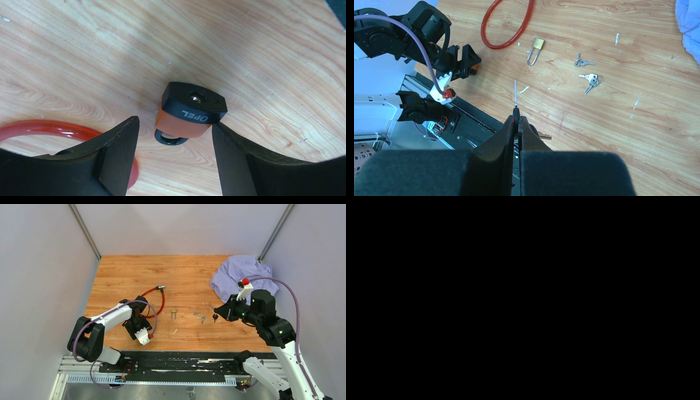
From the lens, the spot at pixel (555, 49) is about 45.0 cm away.
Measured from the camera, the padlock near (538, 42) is 46.1 cm away.
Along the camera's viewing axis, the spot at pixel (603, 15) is 40.4 cm out.
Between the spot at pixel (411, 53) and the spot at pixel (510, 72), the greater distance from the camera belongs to the spot at pixel (510, 72).
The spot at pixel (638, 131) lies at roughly 34.3 cm from the camera.
